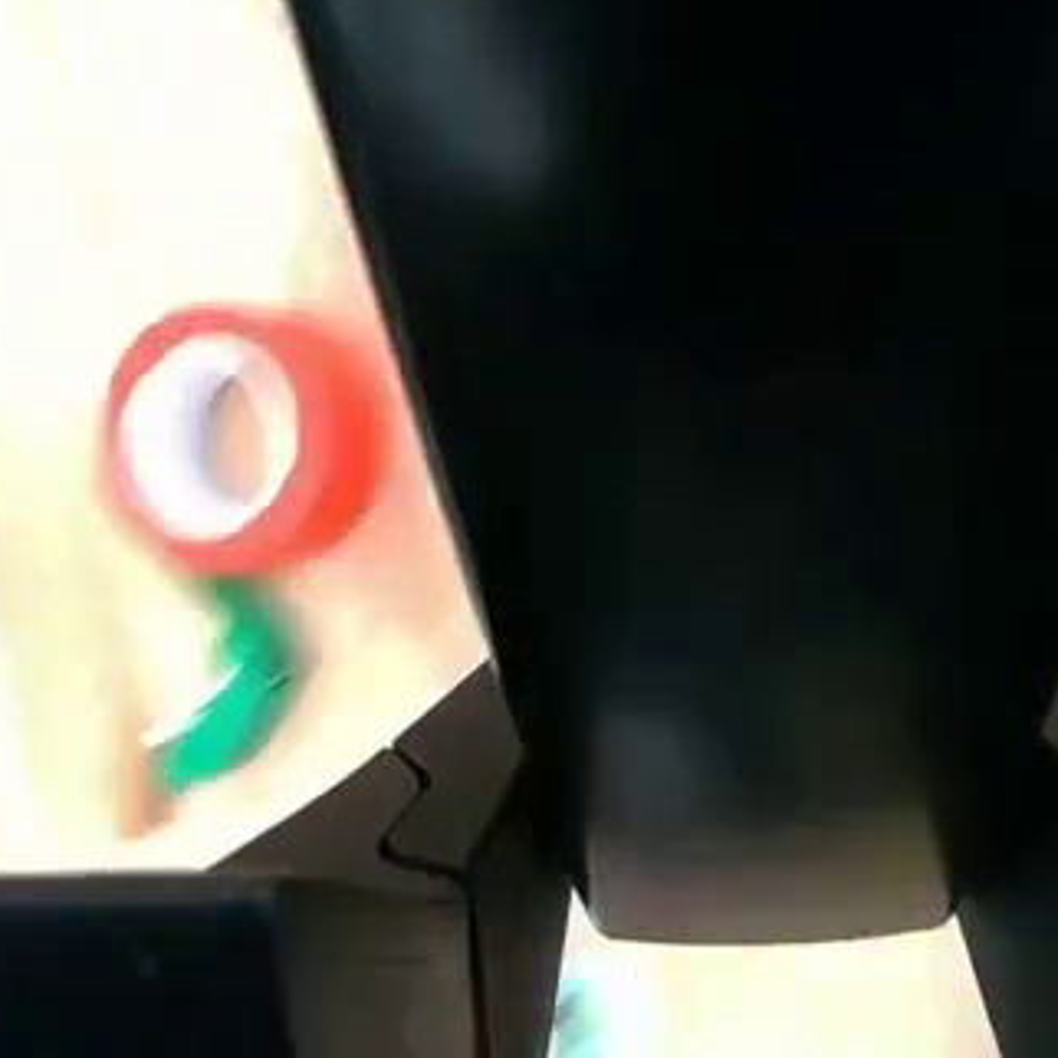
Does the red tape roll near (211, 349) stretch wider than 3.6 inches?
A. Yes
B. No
B. No
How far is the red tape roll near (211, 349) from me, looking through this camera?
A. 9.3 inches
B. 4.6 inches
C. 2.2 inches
A. 9.3 inches
